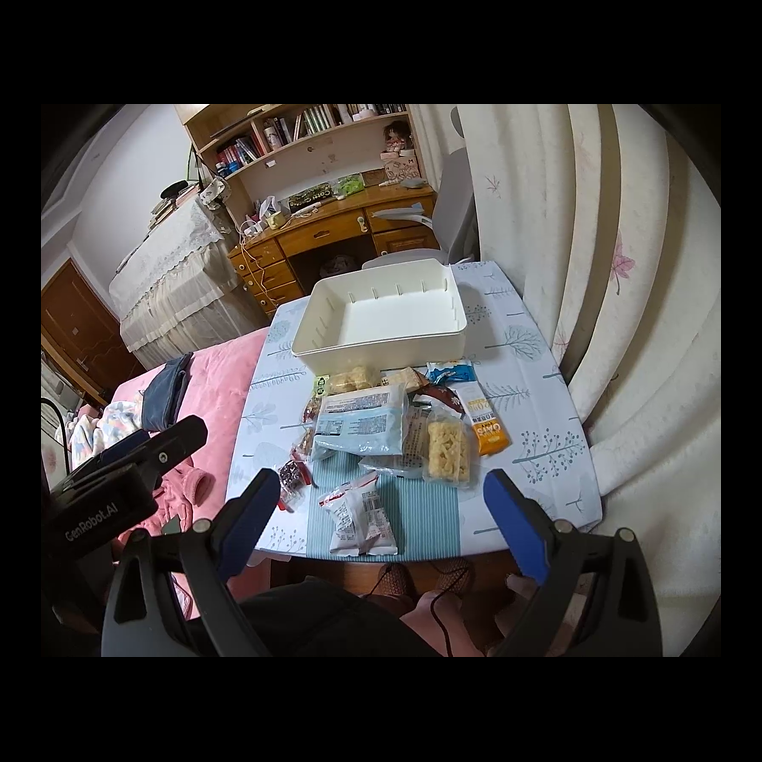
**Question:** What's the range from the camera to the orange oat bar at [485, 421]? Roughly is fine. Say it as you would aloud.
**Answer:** Three hundred seventy-two millimetres

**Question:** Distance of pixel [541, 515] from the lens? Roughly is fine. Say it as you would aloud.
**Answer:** Seventy-six millimetres

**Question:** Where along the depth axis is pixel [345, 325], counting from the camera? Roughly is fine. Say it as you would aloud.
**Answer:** Five hundred ninety-one millimetres

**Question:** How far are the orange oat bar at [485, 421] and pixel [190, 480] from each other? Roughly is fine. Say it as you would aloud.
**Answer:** Seven hundred forty-eight millimetres

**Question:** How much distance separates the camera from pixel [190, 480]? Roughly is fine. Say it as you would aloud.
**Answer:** Five hundred sixty millimetres

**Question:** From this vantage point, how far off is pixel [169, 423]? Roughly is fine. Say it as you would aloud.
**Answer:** Seven hundred ninety-six millimetres

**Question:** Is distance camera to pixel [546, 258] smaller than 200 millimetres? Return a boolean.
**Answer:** False

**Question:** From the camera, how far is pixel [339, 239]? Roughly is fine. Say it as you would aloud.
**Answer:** One thousand one hundred sixty-four millimetres

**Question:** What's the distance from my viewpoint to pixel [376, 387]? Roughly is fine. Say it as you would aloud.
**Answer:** Four hundred eight millimetres

